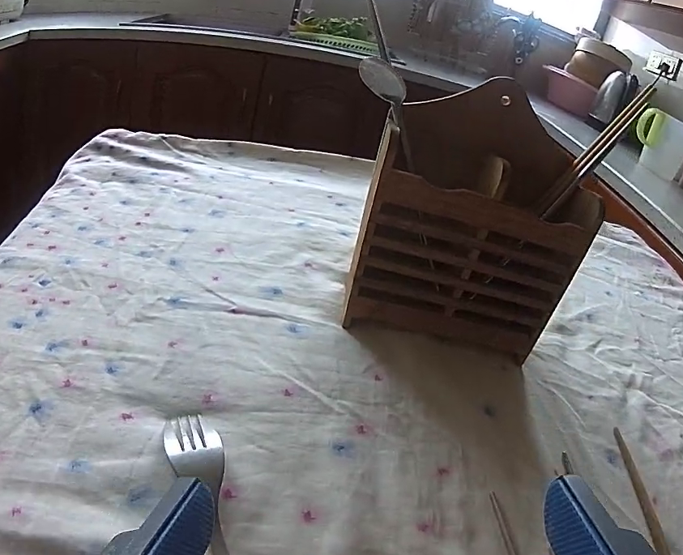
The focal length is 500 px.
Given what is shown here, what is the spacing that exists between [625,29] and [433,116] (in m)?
1.999

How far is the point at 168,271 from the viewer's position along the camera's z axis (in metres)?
0.352

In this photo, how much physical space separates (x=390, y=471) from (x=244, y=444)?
0.254 ft

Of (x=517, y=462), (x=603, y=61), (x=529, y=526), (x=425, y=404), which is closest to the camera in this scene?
(x=529, y=526)

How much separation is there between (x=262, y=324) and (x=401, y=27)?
62.16 inches

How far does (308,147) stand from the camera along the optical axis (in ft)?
4.445

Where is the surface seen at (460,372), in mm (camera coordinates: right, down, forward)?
(81, 63, 329)

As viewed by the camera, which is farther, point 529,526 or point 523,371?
point 523,371

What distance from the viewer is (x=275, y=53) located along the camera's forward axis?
1.198 m

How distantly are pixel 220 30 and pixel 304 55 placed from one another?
0.980 ft

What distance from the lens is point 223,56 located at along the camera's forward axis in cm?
119.6

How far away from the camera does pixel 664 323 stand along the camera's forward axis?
18.97 inches

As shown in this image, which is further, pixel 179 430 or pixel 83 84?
pixel 83 84

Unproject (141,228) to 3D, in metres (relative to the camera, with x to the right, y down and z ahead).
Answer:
(-0.166, -0.044, 0.394)

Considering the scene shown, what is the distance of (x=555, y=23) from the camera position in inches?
71.02

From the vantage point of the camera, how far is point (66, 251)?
34.9cm

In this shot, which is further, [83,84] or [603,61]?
[603,61]

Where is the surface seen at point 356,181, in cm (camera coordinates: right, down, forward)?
(1.6, -11.1, 57.2)

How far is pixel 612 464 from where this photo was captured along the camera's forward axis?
282mm

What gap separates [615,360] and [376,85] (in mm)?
303

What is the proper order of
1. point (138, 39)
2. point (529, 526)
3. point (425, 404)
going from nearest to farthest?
point (529, 526), point (425, 404), point (138, 39)

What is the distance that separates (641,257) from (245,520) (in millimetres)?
642

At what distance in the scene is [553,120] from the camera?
47.94 inches
